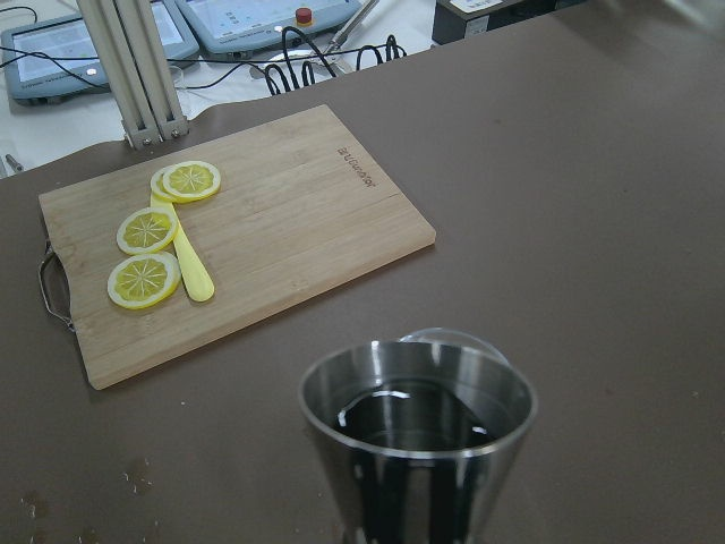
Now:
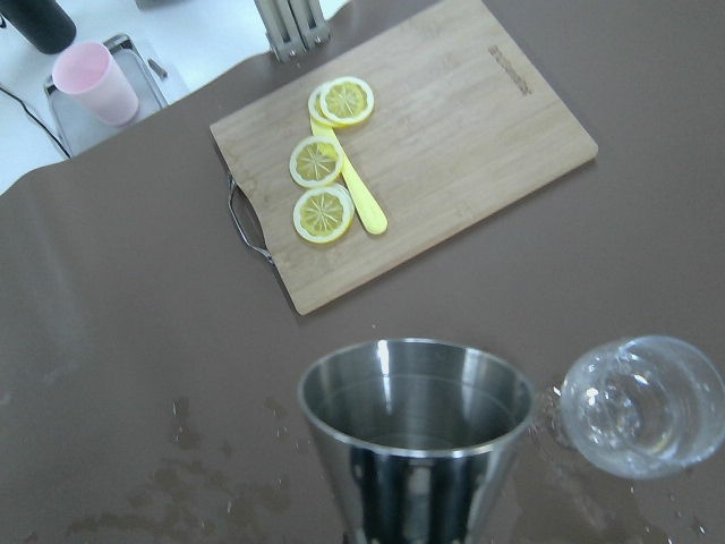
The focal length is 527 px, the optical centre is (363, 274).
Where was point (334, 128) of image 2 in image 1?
[174, 203]
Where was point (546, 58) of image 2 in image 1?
[391, 163]
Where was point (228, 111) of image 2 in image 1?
[66, 186]
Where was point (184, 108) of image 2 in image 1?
[17, 181]
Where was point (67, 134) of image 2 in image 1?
out of view
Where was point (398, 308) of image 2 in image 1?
[215, 384]
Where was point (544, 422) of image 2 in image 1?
hidden
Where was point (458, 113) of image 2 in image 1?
[303, 198]
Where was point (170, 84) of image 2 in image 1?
hidden
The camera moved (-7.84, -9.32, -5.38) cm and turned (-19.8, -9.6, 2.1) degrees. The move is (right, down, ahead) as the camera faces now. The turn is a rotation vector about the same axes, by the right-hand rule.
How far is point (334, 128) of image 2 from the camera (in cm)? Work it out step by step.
Match in image 1: (174, 203)
Lens distortion: small
Corrected for the turn = (174, 203) rotated by (19.8, 9.6, -2.1) degrees = (248, 15)
Parallax in y = 15 − 128 = -113 px
Pixels from centre = 15 − 274 = -259 px
Depth = (focal length × move down − pixels from centre × move ahead) ÷ parallax = (527 × (-9.32) − (-259) × (-5.38)) ÷ (-113) = (-4911.64 − 1393.42) ÷ (-113) = -6305.06 ÷ (-113) = 55.8 cm
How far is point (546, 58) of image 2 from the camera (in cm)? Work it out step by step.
Match in image 1: (391, 163)
Lens distortion: small
Corrected for the turn = (391, 163) rotated by (19.8, 9.6, -2.1) degrees = (485, -61)
Parallax in y = -61 − 58 = -119 px
Pixels from centre = -61 − 274 = -335 px
Depth = (focal length × move down − pixels from centre × move ahead) ÷ parallax = (527 × (-9.32) − (-335) × (-5.38)) ÷ (-119) = (-4911.64 − 1802.3) ÷ (-119) = -6713.94 ÷ (-119) = 56.4 cm
